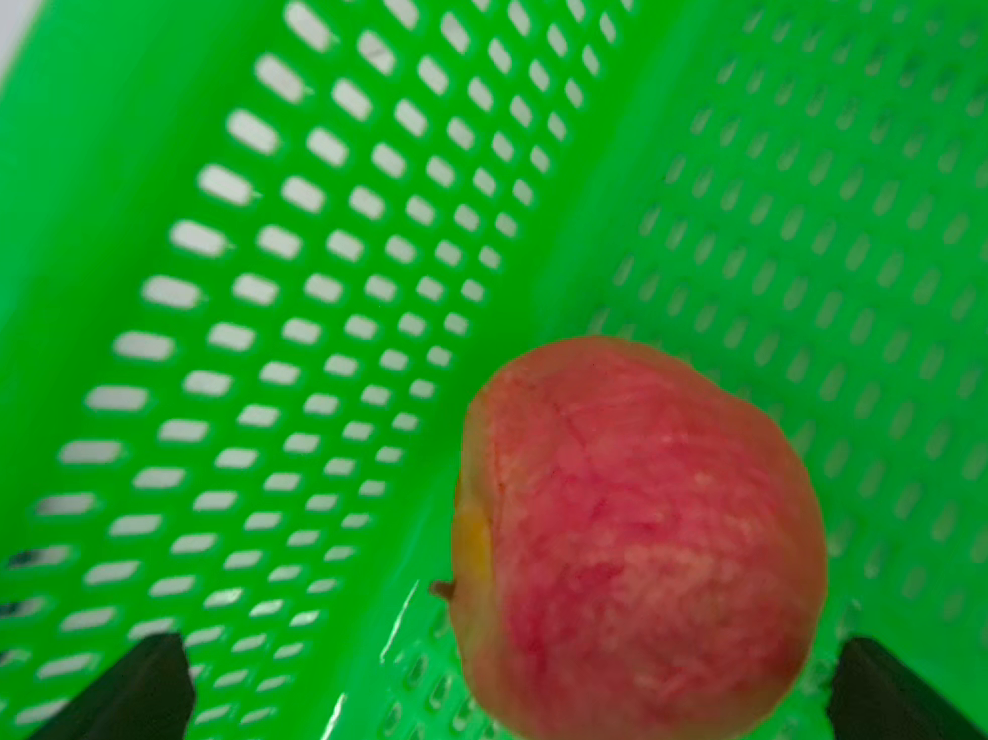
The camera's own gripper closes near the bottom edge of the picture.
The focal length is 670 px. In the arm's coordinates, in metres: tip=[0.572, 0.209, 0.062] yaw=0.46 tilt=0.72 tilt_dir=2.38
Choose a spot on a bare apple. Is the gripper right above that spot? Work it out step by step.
Bare apple: at (638, 551)
Going straight down, the gripper lands at: (511, 690)
Gap right in the picture: about 0.020 m
Gap up in the picture: about 0.020 m
Picture right, in the arm's axes = (cos(yaw), sin(yaw)) = (cos(0.46), sin(0.46)) = (0.896, 0.444)
Picture up, in the arm's axes = (-sin(yaw), cos(yaw)) = (-0.444, 0.896)
Move = gap right * picture right + gap up * picture up = 0.020 * (0.896, 0.444) + 0.020 * (-0.444, 0.896) = (0.009, 0.027) m
Target = tip + move = (0.572, 0.209) + (0.009, 0.027) = (0.581, 0.236) m
Length of the move = sqrt(0.009^2 + 0.027^2) = 0.028 m
Lined up (within 0.02 m)? 0.028 >= 0.02, so no
